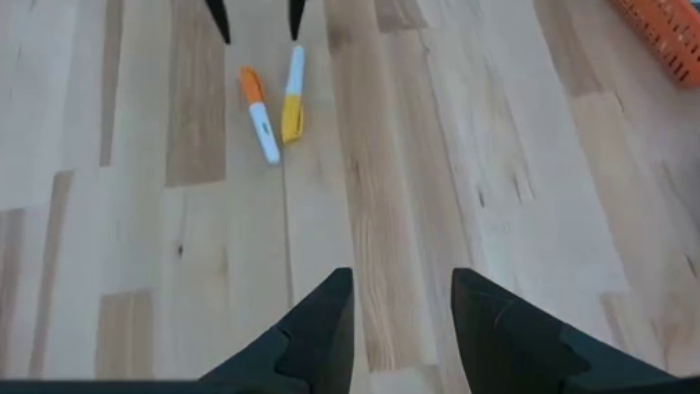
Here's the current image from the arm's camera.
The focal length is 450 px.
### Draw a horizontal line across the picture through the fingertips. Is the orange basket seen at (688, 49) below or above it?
above

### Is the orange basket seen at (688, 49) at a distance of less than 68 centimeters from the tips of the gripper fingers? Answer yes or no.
yes

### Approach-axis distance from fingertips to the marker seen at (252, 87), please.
26.1 centimeters

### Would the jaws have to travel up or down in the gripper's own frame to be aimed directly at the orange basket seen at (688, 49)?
up

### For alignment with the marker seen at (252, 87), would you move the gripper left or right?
left

